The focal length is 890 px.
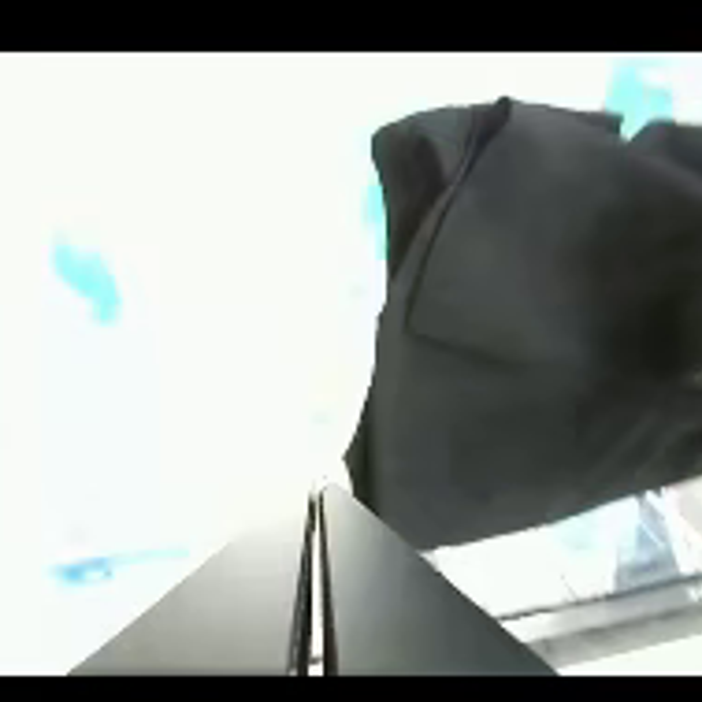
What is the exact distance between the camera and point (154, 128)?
36.4cm

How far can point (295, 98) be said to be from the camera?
380 mm

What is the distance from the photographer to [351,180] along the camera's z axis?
0.40 m

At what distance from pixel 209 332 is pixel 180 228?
0.05 m

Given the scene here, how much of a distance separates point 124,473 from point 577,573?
9.77 inches

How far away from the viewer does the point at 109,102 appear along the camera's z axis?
1.171 feet

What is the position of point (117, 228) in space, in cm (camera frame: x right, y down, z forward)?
(-9.7, -5.1, 36.6)

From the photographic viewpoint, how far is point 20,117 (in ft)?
1.14

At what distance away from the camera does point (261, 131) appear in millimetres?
378

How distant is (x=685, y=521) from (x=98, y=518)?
31.5 centimetres

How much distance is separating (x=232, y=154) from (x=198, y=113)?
0.02m

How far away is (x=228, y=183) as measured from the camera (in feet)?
1.24

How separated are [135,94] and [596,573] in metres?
0.34

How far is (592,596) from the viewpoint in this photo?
0.49m

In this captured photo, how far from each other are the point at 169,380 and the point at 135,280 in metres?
0.05

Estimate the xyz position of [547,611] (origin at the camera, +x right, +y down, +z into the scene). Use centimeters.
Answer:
(10.5, 13.9, 47.8)

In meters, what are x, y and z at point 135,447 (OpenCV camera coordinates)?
(-0.095, 0.042, 0.387)

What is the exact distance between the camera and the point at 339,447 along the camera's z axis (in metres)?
0.42
